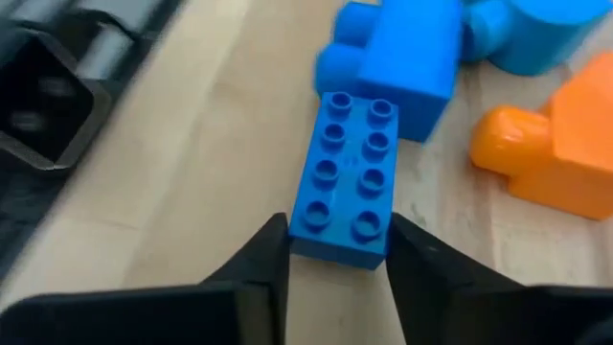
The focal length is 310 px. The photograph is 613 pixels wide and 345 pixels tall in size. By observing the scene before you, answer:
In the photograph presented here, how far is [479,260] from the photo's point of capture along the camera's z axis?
0.12m

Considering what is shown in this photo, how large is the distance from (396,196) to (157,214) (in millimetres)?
100

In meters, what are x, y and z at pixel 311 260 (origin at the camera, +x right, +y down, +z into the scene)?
(0.001, 0.033, 0.119)

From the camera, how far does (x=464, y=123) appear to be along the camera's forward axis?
0.487 feet

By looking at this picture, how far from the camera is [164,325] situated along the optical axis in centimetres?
3.6

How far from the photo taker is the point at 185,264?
0.390ft

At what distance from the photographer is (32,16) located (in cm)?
12.8

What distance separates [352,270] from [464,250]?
4.4 centimetres

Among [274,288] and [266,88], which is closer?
[274,288]

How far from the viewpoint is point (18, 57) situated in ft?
0.38

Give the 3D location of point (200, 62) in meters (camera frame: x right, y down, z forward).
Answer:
(-0.059, -0.061, 0.170)

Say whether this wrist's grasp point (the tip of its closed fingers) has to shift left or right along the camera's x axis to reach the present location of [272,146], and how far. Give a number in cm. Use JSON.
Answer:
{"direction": "left", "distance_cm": 2.7}

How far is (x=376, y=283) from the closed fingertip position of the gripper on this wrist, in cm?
2.7

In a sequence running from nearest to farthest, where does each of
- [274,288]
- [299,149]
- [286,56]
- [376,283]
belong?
[274,288]
[376,283]
[299,149]
[286,56]

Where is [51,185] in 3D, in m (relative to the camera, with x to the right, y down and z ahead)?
(-0.111, 0.005, 0.133)

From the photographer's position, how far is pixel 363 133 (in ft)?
0.38

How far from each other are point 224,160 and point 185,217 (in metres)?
0.03

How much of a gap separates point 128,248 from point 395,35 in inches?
5.49

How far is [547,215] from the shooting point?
126 millimetres

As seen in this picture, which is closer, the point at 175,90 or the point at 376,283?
the point at 376,283

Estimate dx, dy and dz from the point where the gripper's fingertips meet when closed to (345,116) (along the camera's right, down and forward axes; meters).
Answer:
(0.004, -0.041, 0.011)

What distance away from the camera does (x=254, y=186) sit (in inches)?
5.27

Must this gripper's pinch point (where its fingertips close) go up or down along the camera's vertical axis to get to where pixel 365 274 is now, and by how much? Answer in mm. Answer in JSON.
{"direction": "down", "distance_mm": 19}

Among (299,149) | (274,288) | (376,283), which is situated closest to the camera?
(274,288)

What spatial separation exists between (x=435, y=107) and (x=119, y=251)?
5.37 inches

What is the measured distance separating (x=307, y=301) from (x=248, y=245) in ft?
0.15
